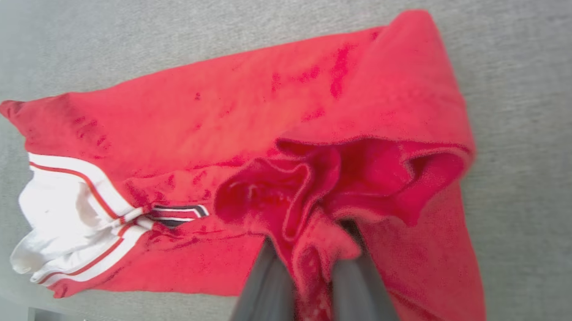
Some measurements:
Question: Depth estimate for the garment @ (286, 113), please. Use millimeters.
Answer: 176 mm

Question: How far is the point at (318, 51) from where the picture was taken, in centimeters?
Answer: 17.1 cm

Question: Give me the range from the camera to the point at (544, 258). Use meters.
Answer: 0.117 m

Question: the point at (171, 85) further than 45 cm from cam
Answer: no

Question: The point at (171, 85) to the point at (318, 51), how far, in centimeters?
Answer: 11.4 cm

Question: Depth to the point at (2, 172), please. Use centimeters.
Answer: 36.7 cm

